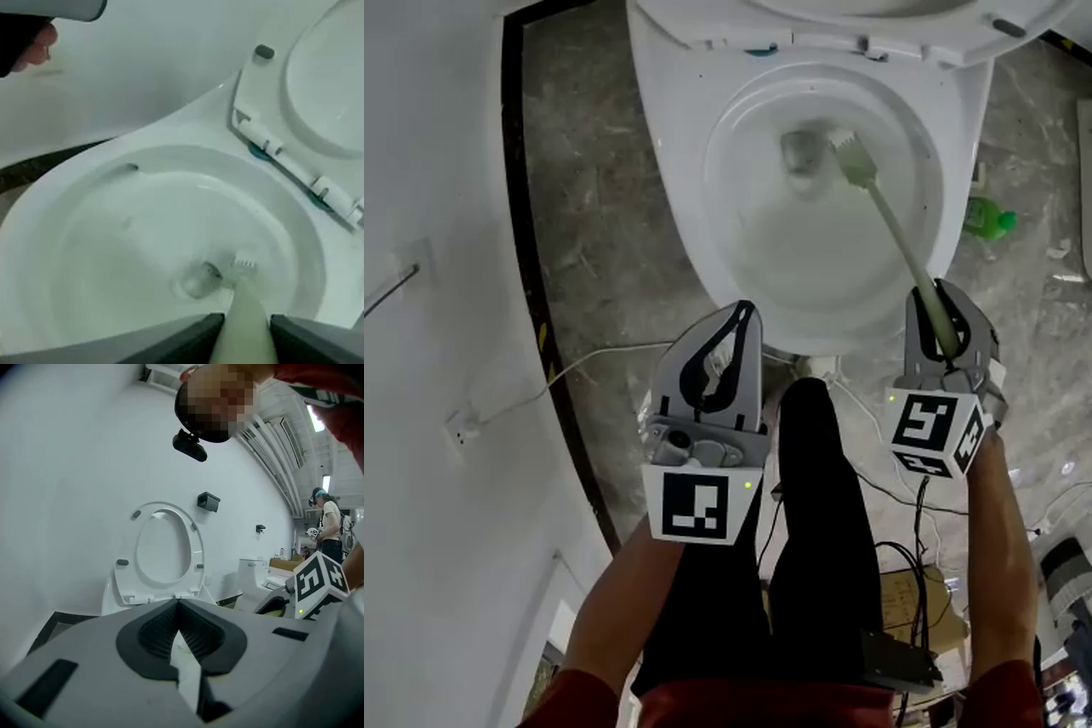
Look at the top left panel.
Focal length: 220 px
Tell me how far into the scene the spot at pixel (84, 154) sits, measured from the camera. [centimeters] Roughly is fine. Around 29 cm.
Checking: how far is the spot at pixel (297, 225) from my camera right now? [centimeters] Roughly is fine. That's 31 cm.
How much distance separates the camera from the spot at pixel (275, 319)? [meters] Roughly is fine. Around 0.09 m.
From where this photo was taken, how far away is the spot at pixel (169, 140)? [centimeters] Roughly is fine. Roughly 35 cm from the viewpoint.
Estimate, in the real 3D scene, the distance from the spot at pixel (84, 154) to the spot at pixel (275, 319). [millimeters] Estimated: 282 mm.
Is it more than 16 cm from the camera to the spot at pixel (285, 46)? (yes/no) yes
